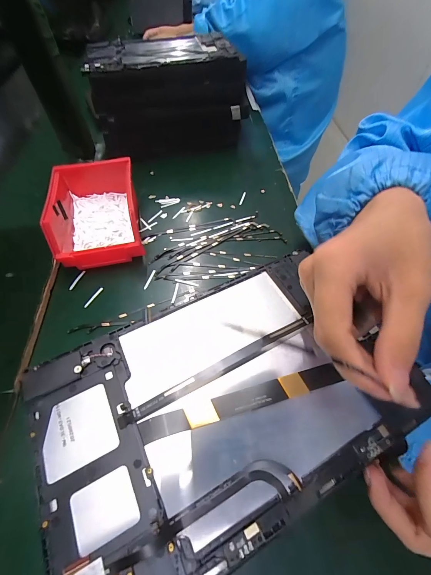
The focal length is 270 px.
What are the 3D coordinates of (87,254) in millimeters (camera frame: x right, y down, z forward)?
(-159, -40, 329)

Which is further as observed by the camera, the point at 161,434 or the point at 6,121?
the point at 6,121

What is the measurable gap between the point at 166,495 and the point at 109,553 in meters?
0.034

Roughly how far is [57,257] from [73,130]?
0.954ft

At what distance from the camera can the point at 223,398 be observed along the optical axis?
0.565 feet

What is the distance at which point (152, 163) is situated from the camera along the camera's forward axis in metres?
0.490

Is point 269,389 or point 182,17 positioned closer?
point 269,389

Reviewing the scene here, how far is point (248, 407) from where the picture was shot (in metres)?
0.170

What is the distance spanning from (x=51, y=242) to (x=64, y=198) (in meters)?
0.113

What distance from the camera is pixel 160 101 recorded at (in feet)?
1.410

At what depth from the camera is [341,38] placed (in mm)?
653

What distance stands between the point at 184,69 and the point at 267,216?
10.34 inches

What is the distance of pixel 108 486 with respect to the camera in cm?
14.6

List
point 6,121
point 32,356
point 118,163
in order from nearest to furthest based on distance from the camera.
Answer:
point 32,356 → point 118,163 → point 6,121

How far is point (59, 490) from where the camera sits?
5.72 inches

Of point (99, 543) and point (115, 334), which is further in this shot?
point (115, 334)

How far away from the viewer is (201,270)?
353 millimetres

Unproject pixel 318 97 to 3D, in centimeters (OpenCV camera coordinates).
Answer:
(27.6, -51.2, 71.5)

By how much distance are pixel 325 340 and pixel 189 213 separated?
1.088 ft

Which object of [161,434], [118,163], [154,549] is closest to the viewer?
[154,549]

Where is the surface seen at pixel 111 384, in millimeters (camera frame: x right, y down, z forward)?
(-70, 65, 177)

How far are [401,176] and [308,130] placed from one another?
72.9 centimetres

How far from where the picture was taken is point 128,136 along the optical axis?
18.16 inches
